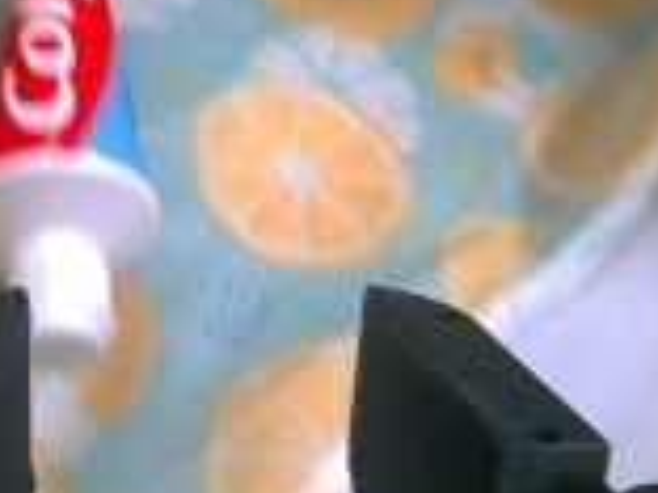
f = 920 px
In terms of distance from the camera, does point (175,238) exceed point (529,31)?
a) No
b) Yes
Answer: a)
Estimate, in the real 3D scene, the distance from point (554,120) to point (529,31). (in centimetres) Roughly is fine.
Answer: 3 centimeters
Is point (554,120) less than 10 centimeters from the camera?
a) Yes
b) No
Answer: b)
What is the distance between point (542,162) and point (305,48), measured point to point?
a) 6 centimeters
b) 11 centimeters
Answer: a)
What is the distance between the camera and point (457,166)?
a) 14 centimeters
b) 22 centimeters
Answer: b)
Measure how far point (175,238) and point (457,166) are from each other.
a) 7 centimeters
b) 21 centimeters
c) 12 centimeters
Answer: a)
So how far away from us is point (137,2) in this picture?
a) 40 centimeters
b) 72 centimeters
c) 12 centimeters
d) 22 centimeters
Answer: d)
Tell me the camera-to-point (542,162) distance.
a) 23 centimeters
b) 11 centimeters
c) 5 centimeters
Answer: a)
